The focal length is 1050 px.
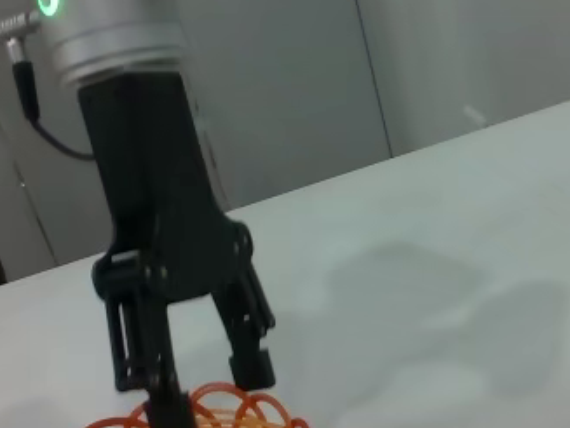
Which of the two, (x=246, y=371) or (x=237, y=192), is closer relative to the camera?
(x=246, y=371)

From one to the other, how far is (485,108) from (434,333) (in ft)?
2.924

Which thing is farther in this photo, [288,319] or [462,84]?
[462,84]

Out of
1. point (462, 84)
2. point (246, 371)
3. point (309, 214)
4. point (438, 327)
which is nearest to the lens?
point (246, 371)

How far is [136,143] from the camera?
0.388 m

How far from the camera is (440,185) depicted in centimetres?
72.5

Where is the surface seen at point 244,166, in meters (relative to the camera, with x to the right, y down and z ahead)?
(-0.068, -0.081, 1.797)

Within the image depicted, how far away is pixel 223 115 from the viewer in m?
1.752

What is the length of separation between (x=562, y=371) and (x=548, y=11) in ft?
2.385

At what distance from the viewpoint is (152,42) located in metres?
0.385

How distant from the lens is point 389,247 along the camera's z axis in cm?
65.9

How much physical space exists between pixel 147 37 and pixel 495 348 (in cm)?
25.2

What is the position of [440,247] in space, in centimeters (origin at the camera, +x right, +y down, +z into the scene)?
(9.5, 2.1, 64.2)

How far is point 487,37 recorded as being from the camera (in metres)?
1.325

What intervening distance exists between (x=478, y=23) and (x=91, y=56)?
40.48 inches

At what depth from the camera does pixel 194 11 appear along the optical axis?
1.680 meters

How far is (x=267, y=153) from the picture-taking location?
5.884ft

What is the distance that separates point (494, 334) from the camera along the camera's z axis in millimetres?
543

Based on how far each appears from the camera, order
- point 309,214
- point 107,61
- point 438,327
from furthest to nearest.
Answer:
point 309,214 > point 438,327 > point 107,61

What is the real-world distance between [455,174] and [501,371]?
245mm

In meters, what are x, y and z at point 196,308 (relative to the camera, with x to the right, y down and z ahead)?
(-0.055, 0.059, 0.653)

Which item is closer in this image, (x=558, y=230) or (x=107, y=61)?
(x=107, y=61)

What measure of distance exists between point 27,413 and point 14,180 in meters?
1.259
